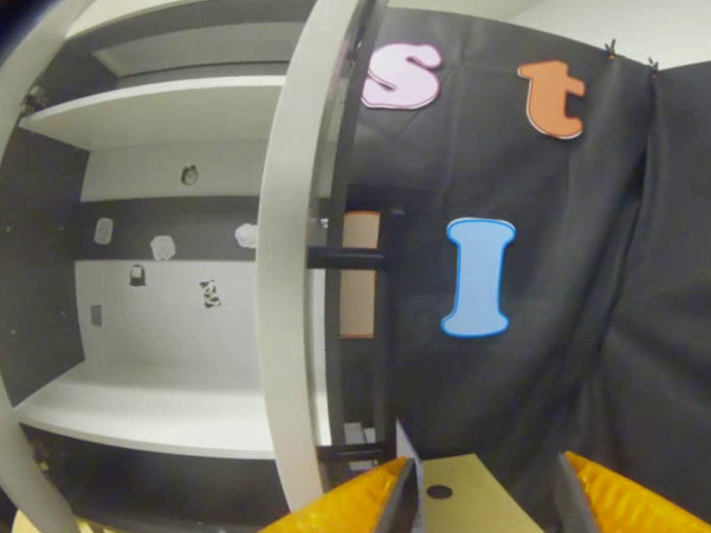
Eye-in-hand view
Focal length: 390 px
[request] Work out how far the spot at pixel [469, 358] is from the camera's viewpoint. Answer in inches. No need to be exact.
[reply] 36 inches
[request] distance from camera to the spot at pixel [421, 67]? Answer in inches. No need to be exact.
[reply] 34 inches
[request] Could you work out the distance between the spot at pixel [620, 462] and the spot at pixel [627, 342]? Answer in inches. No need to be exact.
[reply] 18 inches
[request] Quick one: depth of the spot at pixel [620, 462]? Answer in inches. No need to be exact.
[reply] 31 inches
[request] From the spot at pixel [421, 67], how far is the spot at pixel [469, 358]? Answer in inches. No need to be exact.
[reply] 35 inches
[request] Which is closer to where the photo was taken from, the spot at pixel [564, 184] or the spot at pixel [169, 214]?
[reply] The spot at pixel [169, 214]
